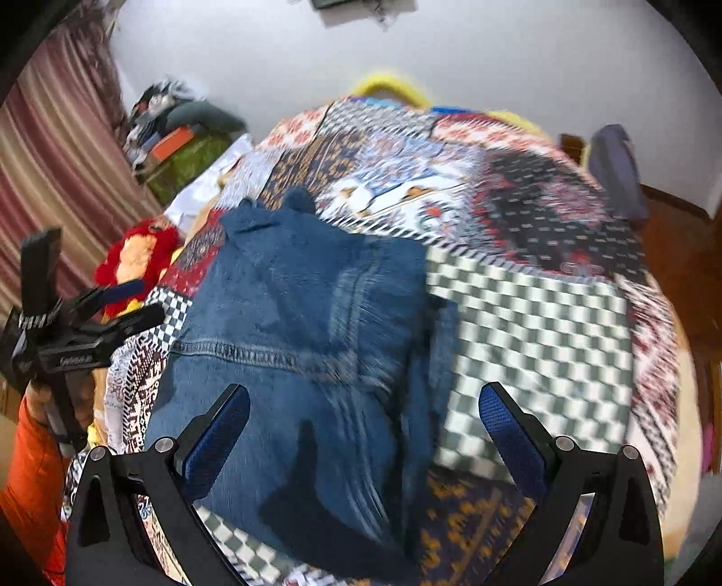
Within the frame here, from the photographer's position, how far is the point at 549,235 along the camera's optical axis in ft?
0.807

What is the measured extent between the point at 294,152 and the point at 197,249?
0.274m

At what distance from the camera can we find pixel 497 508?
143 millimetres

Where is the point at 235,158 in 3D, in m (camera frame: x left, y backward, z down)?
(0.442, -0.789, -0.499)

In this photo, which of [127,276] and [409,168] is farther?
[127,276]

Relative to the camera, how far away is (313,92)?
1.103m

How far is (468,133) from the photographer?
1.368 feet

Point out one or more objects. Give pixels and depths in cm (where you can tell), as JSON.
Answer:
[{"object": "blue denim garment", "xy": [307, 325]}, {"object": "patchwork bedspread", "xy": [533, 316], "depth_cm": 21.4}]

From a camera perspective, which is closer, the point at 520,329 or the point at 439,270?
the point at 520,329

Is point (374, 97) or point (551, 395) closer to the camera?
point (551, 395)

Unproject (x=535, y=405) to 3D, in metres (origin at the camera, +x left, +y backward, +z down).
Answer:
(-0.128, -0.168, 0.076)

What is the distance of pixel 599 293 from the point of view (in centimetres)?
19.3

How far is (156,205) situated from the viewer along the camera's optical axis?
1.359m

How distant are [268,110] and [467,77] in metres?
1.072

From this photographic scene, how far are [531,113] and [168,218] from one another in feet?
4.924

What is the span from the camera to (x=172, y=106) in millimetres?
994

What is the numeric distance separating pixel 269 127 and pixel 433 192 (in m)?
1.533

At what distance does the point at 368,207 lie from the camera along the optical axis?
0.295 m
